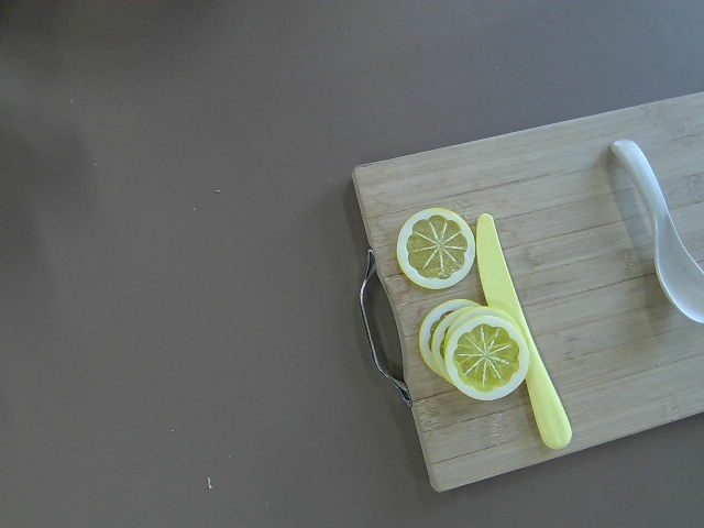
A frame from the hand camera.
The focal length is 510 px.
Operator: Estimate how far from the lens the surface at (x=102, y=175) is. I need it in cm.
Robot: ~37.6 cm
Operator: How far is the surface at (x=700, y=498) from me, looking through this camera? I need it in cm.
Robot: ~37.9 cm
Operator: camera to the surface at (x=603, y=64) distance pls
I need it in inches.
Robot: ~16.6 in
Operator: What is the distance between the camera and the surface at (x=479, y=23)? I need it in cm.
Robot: ~41.7 cm
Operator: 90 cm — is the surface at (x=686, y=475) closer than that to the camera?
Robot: yes
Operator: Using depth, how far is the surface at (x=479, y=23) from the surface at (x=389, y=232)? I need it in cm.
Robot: ~19.5 cm
